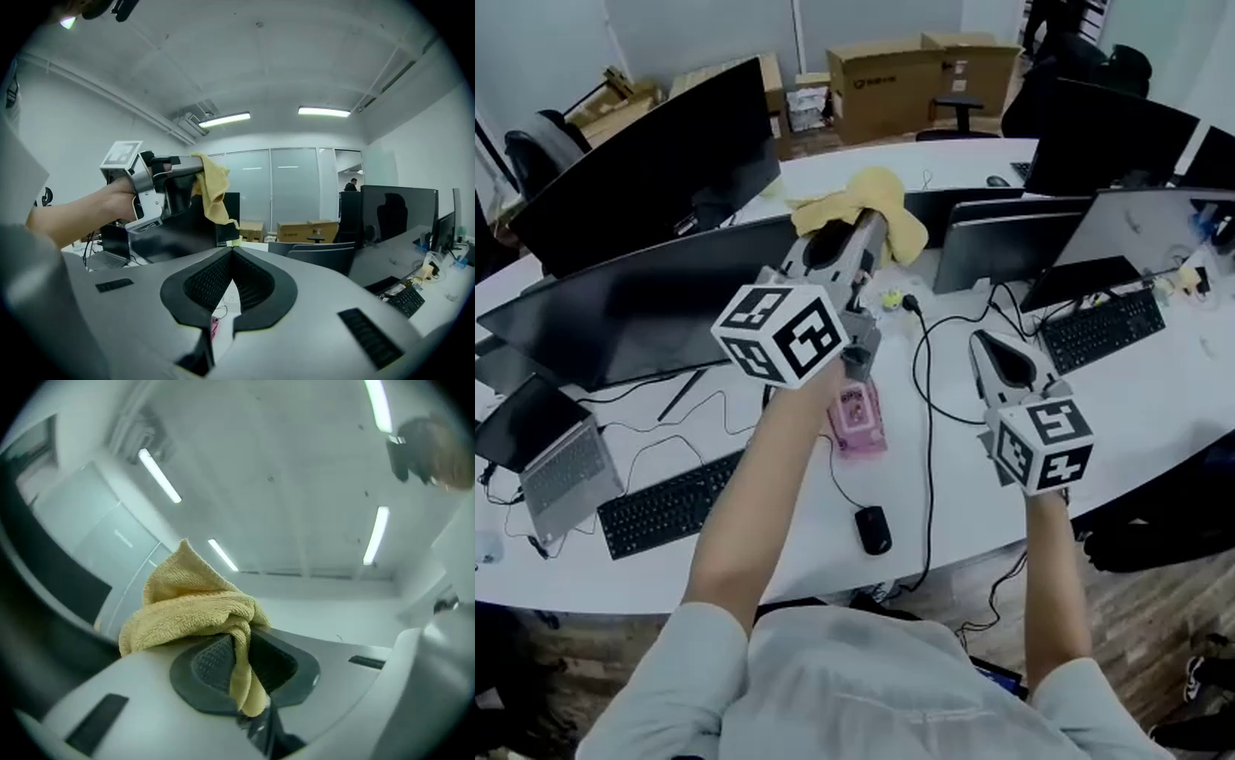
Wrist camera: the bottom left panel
The distance between the camera and the spot at pixel (306, 482) comes out to one hundred fifty-two centimetres.
From the viewpoint of this photo, the spot at pixel (313, 592) is two hundred ninety-eight centimetres away.
The camera sees the spot at pixel (246, 519) at a depth of two hundred sixty-two centimetres.
The depth of the spot at pixel (226, 523) is two hundred ninety-one centimetres.
